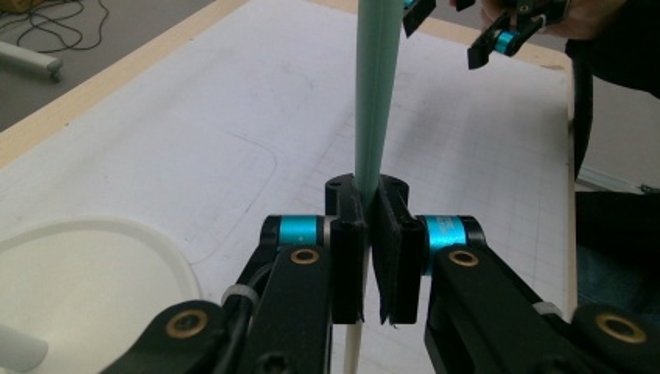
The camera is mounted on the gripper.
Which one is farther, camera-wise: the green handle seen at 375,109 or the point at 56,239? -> point at 56,239
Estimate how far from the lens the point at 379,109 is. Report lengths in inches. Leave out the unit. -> 3.2
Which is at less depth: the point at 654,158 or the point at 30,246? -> point at 30,246
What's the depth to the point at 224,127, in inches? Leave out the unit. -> 14.4
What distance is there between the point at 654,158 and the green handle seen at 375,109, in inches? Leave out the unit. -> 69.5
